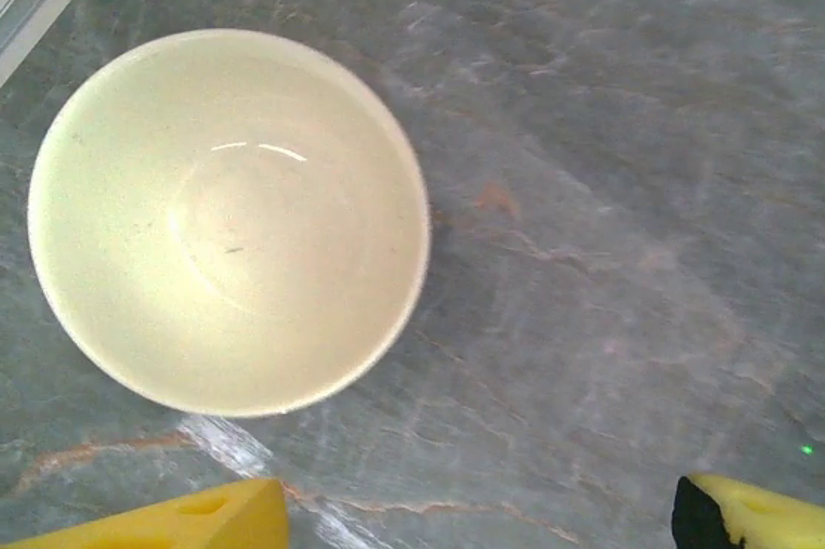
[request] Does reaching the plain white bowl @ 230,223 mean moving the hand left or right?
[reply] Left
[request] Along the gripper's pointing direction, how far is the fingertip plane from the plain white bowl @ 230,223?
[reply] Approx. 5.4 inches
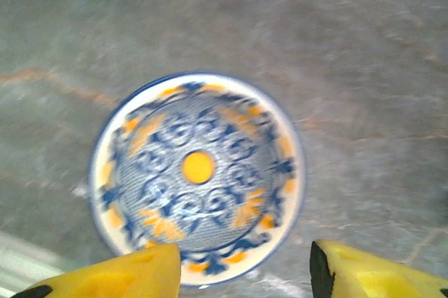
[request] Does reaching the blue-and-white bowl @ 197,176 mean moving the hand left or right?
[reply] Left
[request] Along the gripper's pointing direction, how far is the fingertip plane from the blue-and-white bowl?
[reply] Approx. 4.4 inches
